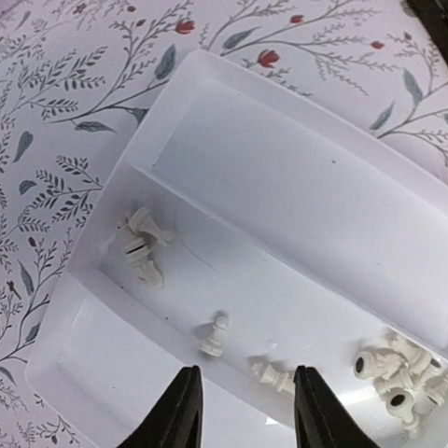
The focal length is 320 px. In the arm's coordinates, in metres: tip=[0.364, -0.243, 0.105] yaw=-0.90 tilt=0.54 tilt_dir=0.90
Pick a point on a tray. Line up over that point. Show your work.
Tray: at (325, 187)
Spot straight below the gripper: (270, 315)
Offset right in the image ≈ 0.034 m
Offset up in the image ≈ 0.079 m
Image right, in the arm's axes = (cos(yaw), sin(yaw)) = (cos(-0.90), sin(-0.90)) = (0.622, -0.783)
Image up, in the arm's axes = (-sin(yaw), cos(yaw)) = (0.783, 0.622)
Move = offset right × image right + offset up × image up = 0.034 × (0.622, -0.783) + 0.079 × (0.783, 0.622) = (0.083, 0.023) m
Goal = tip + move = (0.364, -0.243) + (0.083, 0.023) = (0.447, -0.220) m
Length of the move = √(0.083² + 0.023²) = 0.086 m
Lined up to begin with (within 0.02 m)? 0.086 ≥ 0.02, so no
